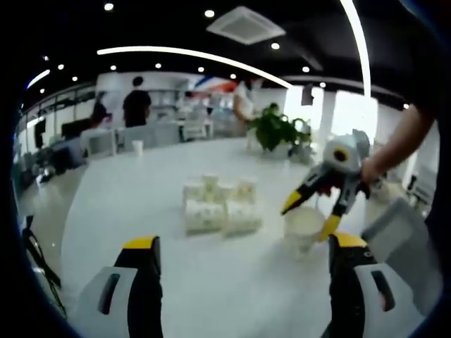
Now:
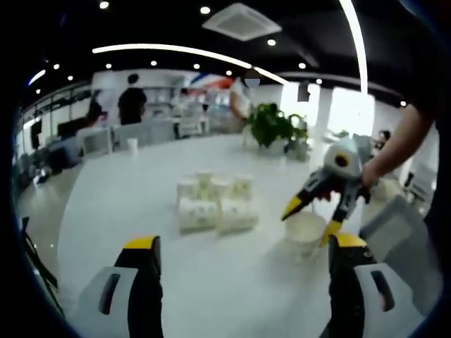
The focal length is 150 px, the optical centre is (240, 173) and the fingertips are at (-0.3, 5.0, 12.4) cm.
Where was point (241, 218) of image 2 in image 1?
[245, 221]
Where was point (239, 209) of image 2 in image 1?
[244, 212]
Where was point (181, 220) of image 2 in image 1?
[187, 221]
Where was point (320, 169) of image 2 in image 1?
[320, 164]
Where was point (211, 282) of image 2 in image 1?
[215, 282]
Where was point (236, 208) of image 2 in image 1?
[241, 210]
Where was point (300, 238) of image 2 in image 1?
[300, 232]
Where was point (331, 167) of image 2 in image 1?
[330, 163]
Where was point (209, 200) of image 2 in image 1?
[215, 202]
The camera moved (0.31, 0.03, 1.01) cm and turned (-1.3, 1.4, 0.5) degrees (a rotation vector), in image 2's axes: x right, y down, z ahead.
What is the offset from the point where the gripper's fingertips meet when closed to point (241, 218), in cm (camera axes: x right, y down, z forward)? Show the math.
Same point in image 1: (245, 221)
Lens distortion: small
With the camera's turn undone = (245, 221) rotated by (1.3, -1.4, -0.5) degrees = (242, 217)
Parallax in x = 242 - 241 = 1 px, too small to triangulate
Estimated depth: about 29.7 cm
Right of the camera: about 0.1 cm
Down from the camera: about 9.3 cm
Offset = (right, down, depth) - fingertips = (0.1, 9.3, 29.7) - (-0.3, 5.0, 12.4) = (0.4, 4.3, 17.3) cm
Between the fingers? no
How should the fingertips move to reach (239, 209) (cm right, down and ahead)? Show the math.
Same point in image 1: (244, 212)
Lens distortion: small
With the camera's turn undone = (244, 212) rotated by (1.3, -1.4, -0.5) degrees = (241, 208)
Parallax in x = 241 - 239 = 2 px, too small to triangulate
Estimated depth: about 30.2 cm
Right of the camera: about -0.2 cm
Down from the camera: about 7.4 cm
Offset = (right, down, depth) - fingertips = (-0.2, 7.4, 30.2) - (-0.3, 5.0, 12.4) = (0.1, 2.4, 17.8) cm
Between the fingers? no
